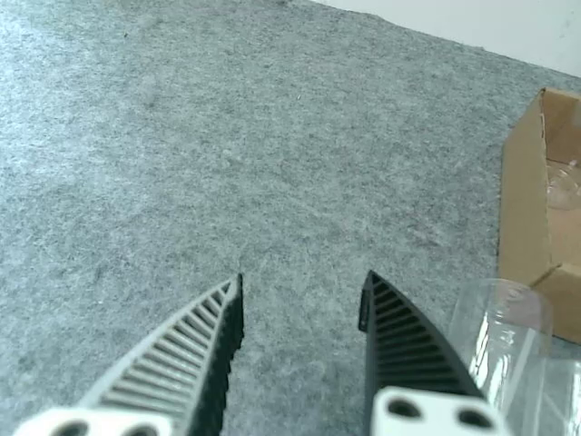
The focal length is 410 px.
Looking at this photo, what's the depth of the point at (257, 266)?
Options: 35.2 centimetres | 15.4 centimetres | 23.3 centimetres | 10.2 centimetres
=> 23.3 centimetres
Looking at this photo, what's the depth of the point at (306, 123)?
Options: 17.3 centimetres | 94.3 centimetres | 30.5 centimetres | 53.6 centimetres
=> 30.5 centimetres
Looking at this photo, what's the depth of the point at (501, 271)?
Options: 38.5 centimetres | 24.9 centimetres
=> 24.9 centimetres
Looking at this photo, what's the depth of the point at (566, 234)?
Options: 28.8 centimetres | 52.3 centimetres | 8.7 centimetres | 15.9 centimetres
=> 28.8 centimetres
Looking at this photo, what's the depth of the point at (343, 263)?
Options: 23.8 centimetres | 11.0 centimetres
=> 23.8 centimetres
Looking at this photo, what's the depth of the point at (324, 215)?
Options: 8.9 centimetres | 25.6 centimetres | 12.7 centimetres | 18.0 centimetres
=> 25.6 centimetres
